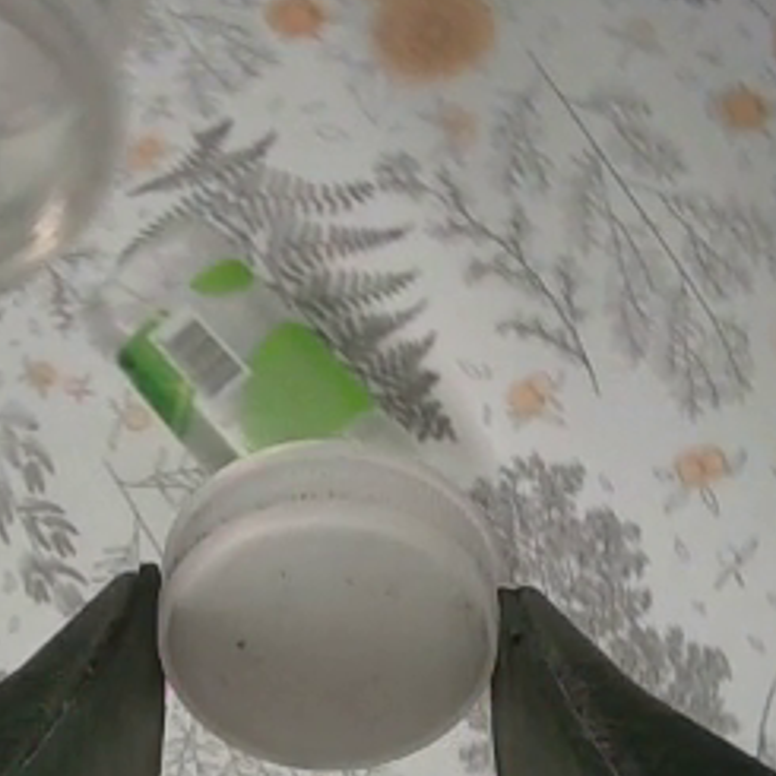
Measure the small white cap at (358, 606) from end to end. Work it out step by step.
Actual span ≈ 3.7 cm
Endpoints: (161, 591), (496, 618)
Span in pixels = sqrt((496 - 161)^2 + (618 - 591)^2) = 336 px
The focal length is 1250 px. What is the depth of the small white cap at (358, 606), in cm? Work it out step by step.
Depth = focal length * actual span / span in pixels = 1250 * 3.7 / 336 = 13.8 cm
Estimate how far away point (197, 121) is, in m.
0.486
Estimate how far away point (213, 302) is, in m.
0.401
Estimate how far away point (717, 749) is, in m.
0.094
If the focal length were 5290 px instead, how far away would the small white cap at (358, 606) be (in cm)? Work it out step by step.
Depth = focal length * actual span / span in pixels = 5290 * 3.7 / 336 = 58.3 cm
